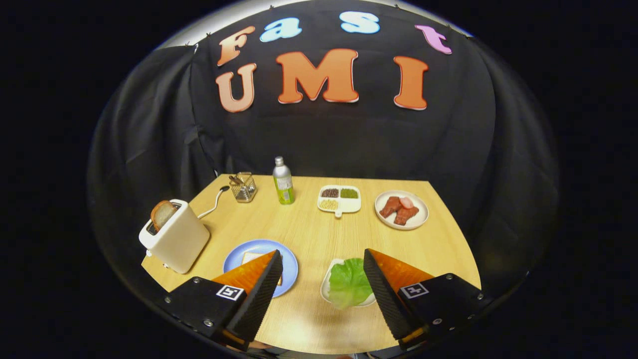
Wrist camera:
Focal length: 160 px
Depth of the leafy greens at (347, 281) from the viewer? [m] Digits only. 0.241
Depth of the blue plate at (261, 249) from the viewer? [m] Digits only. 0.395
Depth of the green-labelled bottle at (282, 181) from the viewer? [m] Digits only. 0.539
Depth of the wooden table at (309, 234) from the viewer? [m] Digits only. 0.471
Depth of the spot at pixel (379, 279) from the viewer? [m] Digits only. 0.093
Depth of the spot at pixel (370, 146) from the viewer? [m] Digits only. 0.718
